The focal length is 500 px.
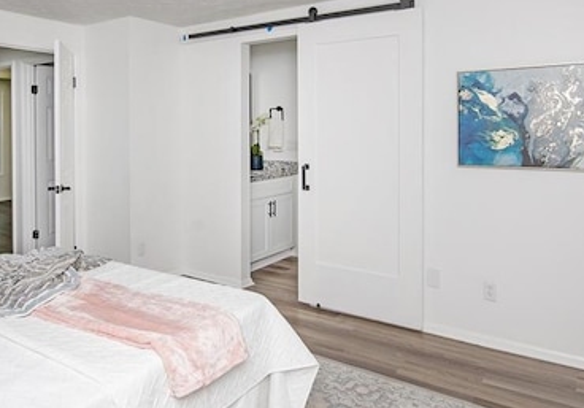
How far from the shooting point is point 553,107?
3118 millimetres

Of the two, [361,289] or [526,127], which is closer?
[526,127]

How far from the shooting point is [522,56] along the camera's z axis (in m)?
3.18

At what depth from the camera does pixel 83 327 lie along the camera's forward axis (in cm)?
190

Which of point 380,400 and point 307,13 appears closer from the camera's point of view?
point 380,400

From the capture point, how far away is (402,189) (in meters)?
3.67

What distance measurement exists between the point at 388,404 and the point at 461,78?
6.71 ft

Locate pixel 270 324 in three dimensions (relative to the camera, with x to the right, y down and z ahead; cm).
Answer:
(-11, 53, 232)

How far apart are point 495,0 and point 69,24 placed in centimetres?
355

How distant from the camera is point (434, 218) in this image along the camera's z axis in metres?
3.62

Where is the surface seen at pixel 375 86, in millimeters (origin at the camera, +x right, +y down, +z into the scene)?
(602, -873, 3663)

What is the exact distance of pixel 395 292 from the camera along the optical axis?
3.80 metres

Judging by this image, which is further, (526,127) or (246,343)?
(526,127)

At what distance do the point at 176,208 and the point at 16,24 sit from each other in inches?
86.2

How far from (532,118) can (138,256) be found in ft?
10.6

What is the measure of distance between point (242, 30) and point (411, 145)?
71.3 inches

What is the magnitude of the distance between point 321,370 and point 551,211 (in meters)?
1.69

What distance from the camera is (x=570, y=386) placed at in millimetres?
3059

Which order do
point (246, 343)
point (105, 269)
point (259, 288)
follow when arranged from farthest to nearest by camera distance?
point (259, 288), point (105, 269), point (246, 343)

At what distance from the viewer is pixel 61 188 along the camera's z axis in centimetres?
350

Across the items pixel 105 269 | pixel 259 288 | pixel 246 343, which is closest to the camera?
pixel 246 343

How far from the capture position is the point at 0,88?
25.4 feet

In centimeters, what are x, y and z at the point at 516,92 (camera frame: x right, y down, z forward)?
(139, -71, 321)
